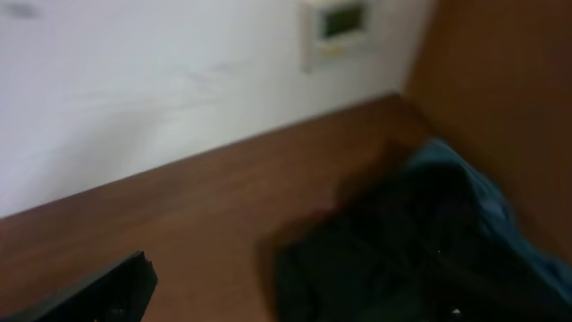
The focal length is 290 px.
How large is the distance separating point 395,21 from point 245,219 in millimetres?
447

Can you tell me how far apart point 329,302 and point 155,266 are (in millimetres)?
292

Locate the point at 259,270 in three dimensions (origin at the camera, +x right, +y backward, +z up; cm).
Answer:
(-3.8, -46.8, -17.8)

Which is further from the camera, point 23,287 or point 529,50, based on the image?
point 23,287

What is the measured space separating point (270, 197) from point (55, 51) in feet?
1.244

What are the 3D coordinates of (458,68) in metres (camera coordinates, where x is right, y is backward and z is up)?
(0.315, -0.516, 0.165)

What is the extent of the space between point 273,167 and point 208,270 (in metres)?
0.219

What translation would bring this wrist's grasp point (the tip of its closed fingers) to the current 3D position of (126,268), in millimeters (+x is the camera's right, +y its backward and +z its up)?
(-45, 13, 4)

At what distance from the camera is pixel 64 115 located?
440mm

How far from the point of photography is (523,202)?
1.588 ft

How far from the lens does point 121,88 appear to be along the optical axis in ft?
1.437

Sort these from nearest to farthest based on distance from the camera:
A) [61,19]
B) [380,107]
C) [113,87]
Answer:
[61,19] → [113,87] → [380,107]

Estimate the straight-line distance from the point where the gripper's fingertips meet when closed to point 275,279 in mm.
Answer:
392

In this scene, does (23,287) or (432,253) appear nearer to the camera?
(432,253)

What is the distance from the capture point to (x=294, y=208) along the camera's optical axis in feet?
1.717

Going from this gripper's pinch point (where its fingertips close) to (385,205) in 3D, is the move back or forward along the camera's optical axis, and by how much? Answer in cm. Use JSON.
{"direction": "forward", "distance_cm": 34.3}

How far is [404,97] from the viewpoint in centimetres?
65.7

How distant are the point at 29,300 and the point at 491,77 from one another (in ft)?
2.735

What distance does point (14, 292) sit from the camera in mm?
476

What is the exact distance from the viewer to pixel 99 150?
20.30 inches

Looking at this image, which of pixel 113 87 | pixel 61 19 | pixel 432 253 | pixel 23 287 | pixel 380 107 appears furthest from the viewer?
pixel 380 107

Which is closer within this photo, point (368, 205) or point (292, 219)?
point (368, 205)

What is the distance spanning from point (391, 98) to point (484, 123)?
20.1 cm

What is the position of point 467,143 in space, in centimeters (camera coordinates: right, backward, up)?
(35.2, -54.9, 3.2)

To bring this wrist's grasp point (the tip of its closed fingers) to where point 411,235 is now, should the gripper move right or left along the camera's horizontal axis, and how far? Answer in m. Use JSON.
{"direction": "right", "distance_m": 0.184}

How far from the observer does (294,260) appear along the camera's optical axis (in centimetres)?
44.5

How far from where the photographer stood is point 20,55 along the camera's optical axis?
1.171ft
